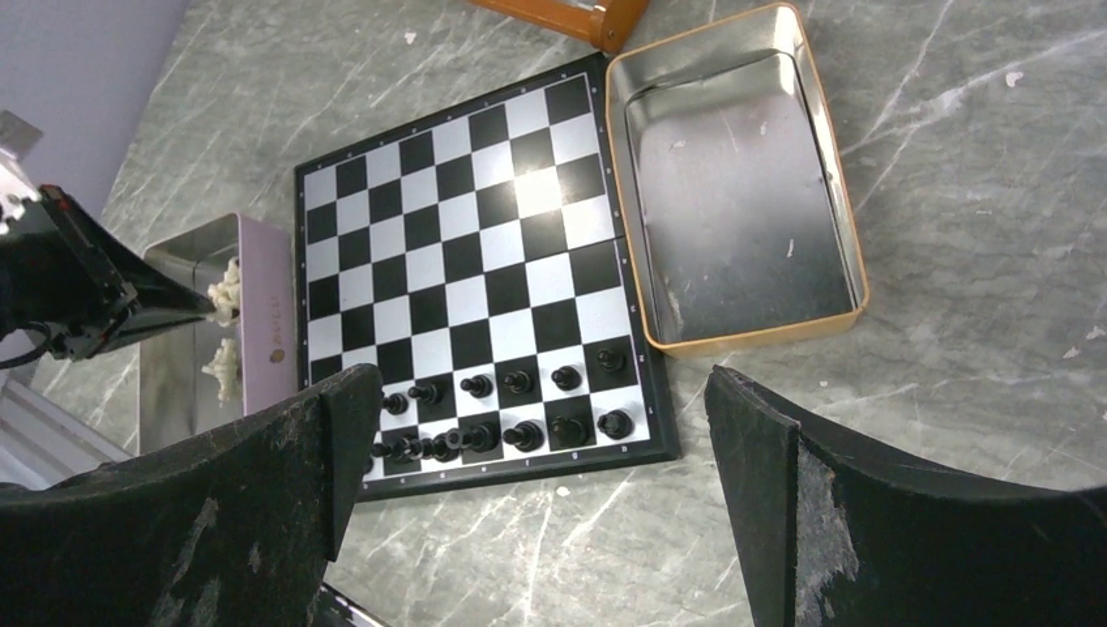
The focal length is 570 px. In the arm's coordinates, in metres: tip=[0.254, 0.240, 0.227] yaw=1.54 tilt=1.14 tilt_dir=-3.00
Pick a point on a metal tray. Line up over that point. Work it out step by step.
Metal tray: pixel (751, 280)
Where the gripper would land: (678, 420)
Gap right in the image ≈ 0.047 m
Gap up in the image ≈ 0.084 m
Image right, in the arm's axes = (cos(yaw), sin(yaw)) = (cos(1.54), sin(1.54)) = (0.031, 1.000)
Image up, in the arm's axes = (-sin(yaw), cos(yaw)) = (-1.000, 0.031)
Move = gap right * image right + gap up * image up = 0.047 * (0.031, 1.000) + 0.084 * (-1.000, 0.031) = (-0.083, 0.050) m
Goal = tip + move = (0.254, 0.240) + (-0.083, 0.050) = (0.171, 0.290) m
Distance to move = sqrt((-0.083)^2 + 0.050^2) = 0.097 m
Already lined up (within 0.02 m)? 0.097 >= 0.02, so no
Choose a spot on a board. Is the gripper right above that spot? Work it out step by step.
Board: pixel (466, 280)
Where the gripper would land: (678, 420)
Gap right in the image ≈ -0.143 m
Gap up in the image ≈ 0.099 m
Image right, in the arm's axes = (cos(yaw), sin(yaw)) = (cos(1.54), sin(1.54)) = (0.031, 1.000)
Image up, in the arm's axes = (-sin(yaw), cos(yaw)) = (-1.000, 0.031)
Move = gap right * image right + gap up * image up = -0.143 * (0.031, 1.000) + 0.099 * (-1.000, 0.031) = (-0.103, -0.140) m
Goal = tip + move = (0.254, 0.240) + (-0.103, -0.140) = (0.151, 0.100) m
Distance to move = sqrt((-0.103)^2 + (-0.140)^2) = 0.174 m
Lined up (within 0.02 m)? 0.174 >= 0.02, so no
